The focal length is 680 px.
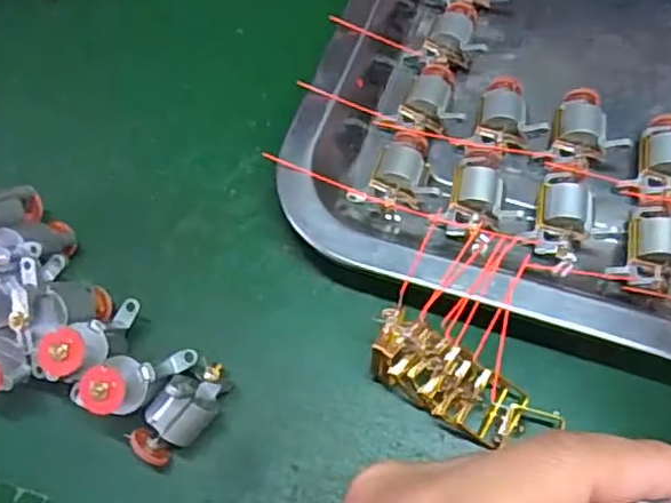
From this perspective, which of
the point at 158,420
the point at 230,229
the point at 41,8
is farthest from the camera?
the point at 41,8

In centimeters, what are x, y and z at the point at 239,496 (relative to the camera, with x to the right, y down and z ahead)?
(-2.8, 7.3, 20.3)

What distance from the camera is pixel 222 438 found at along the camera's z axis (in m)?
0.212

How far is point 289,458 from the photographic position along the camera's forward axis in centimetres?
20.7

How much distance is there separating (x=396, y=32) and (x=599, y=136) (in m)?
0.096

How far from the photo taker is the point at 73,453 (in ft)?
0.690

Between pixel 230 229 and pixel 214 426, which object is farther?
pixel 230 229

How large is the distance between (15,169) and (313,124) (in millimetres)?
119

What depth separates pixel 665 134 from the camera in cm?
23.2

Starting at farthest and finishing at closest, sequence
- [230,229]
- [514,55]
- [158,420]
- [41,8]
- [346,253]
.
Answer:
[41,8]
[514,55]
[230,229]
[346,253]
[158,420]

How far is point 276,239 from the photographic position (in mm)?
242

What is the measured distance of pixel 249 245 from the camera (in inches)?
9.54

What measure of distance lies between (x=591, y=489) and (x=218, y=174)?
171 mm

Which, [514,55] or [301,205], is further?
[514,55]

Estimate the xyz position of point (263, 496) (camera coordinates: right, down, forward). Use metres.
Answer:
(-0.021, 0.073, 0.203)

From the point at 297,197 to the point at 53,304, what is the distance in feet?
0.269

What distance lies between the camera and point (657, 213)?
8.71 inches

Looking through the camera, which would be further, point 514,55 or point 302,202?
point 514,55

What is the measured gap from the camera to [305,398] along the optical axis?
215mm

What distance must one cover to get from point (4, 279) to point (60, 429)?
0.049 m

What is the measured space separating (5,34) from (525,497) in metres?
0.280

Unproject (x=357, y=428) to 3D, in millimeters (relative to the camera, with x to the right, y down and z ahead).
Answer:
(7, 55, 210)

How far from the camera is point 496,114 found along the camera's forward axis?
0.783 feet
